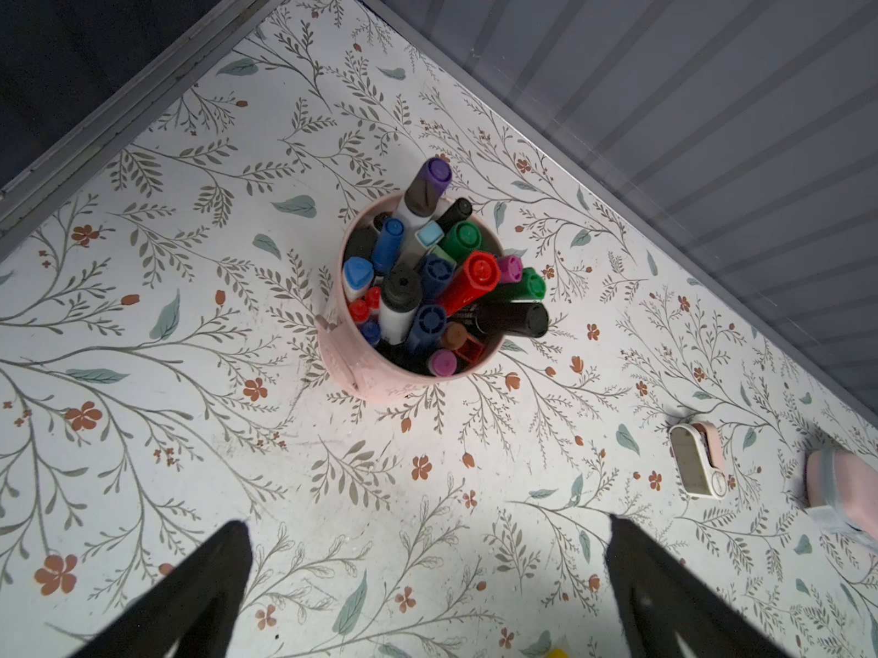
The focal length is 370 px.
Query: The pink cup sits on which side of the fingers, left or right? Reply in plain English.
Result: Left.
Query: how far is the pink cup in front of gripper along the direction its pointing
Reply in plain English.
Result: 0.091 m ahead.
